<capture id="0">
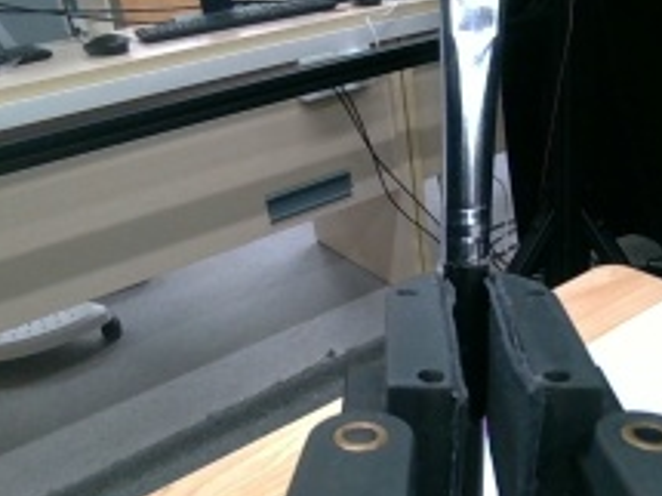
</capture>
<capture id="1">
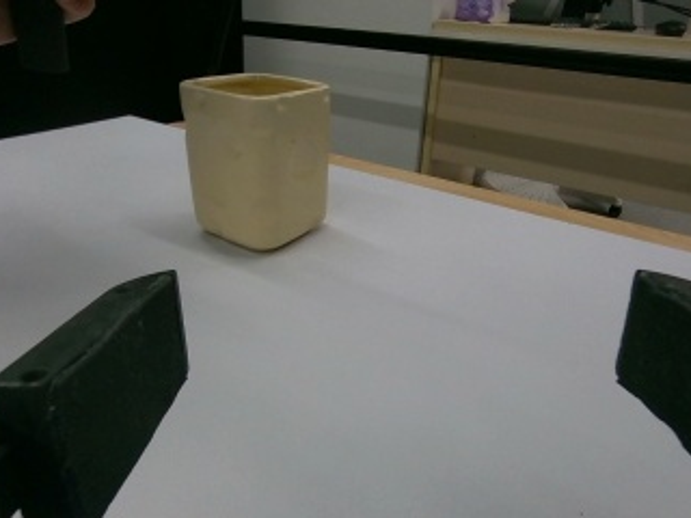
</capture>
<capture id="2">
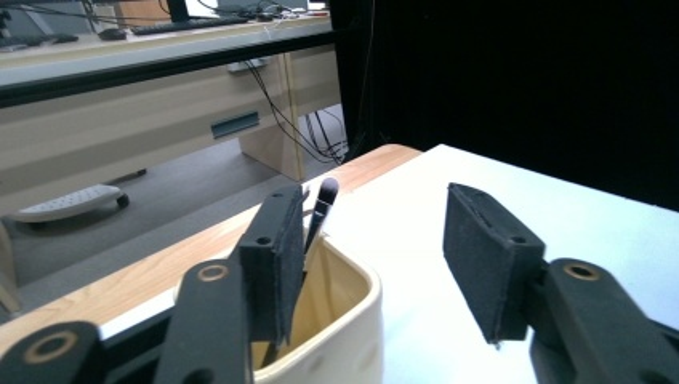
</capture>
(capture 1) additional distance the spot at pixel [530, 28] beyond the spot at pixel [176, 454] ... 1.10 m
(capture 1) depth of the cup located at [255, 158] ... 0.30 m
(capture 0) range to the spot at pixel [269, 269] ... 2.13 m
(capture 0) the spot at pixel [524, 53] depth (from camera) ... 1.33 m
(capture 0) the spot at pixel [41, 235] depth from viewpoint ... 1.30 m
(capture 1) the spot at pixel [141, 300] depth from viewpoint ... 0.08 m
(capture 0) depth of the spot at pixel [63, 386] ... 1.72 m
